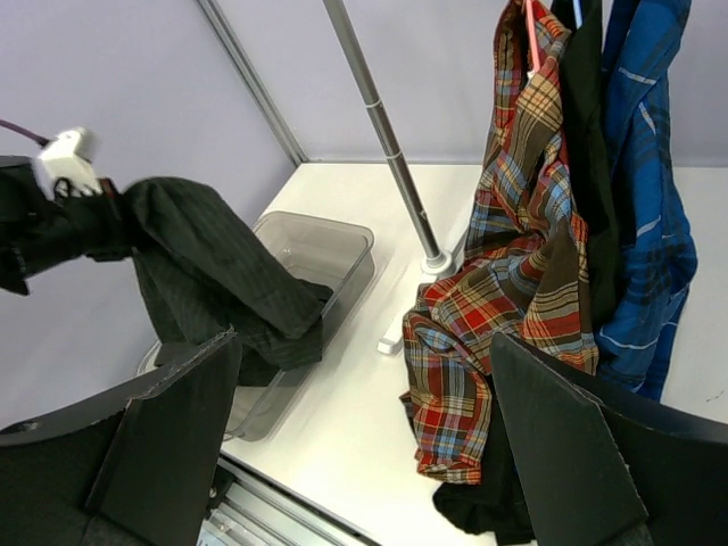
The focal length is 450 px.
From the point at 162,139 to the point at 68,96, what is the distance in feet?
0.588

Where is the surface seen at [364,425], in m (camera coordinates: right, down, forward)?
(-0.006, 0.217, 0.653)

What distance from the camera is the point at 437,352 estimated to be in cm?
50.7

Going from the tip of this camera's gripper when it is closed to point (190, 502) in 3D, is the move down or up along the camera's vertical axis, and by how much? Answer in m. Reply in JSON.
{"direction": "down", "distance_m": 0.034}

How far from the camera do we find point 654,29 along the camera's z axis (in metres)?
0.285

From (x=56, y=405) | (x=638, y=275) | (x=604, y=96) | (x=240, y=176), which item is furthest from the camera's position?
(x=240, y=176)

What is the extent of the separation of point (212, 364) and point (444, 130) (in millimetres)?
905

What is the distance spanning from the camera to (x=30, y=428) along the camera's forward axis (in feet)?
0.228

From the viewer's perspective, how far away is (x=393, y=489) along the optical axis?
0.581 meters

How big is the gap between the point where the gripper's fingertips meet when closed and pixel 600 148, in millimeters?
229

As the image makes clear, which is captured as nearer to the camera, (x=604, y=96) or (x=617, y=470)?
(x=617, y=470)

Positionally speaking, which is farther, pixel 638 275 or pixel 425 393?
pixel 425 393

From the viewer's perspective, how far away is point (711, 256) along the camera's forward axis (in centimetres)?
61.6

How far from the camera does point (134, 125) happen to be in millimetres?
865

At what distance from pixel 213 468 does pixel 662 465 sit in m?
0.105

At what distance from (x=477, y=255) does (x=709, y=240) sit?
340mm

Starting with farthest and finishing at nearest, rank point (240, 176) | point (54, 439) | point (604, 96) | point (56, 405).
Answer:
1. point (240, 176)
2. point (56, 405)
3. point (604, 96)
4. point (54, 439)

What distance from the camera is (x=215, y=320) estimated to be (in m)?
0.628

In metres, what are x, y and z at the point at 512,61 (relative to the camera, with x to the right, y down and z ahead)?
(0.139, -0.209, 0.428)

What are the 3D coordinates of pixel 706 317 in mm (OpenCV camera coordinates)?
(436, 51, 567)

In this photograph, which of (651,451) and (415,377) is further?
(415,377)

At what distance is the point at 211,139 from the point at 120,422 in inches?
41.12

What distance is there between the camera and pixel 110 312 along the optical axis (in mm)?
888

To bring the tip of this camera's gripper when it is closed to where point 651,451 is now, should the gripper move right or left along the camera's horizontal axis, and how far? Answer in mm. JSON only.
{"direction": "right", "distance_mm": 42}

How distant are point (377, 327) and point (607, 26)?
1.763ft

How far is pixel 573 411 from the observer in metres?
0.087

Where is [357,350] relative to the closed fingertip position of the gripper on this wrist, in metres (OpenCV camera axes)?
(-0.016, 0.102, 0.594)
